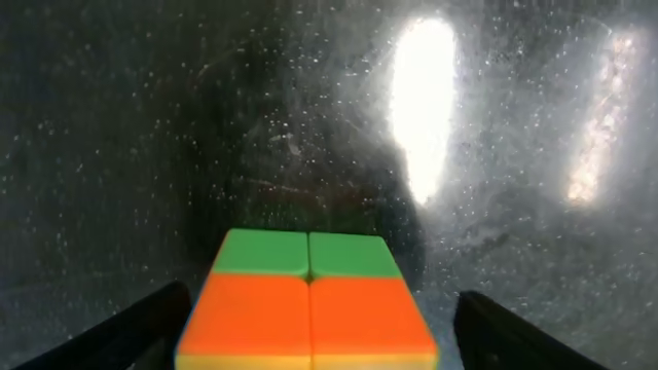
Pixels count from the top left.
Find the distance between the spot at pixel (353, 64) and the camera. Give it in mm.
~102 millimetres

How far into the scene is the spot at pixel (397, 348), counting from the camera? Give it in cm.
~6.9 centimetres

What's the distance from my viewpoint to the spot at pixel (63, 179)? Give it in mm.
~106 millimetres

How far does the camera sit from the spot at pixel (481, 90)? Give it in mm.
~107 millimetres

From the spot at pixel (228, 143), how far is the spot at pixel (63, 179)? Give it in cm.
~5.4 centimetres

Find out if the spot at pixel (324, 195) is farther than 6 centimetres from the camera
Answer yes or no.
yes

